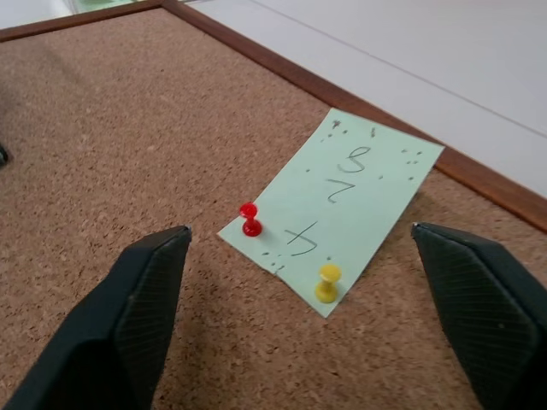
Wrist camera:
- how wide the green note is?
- 0.051 m
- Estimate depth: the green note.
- 0.134 m
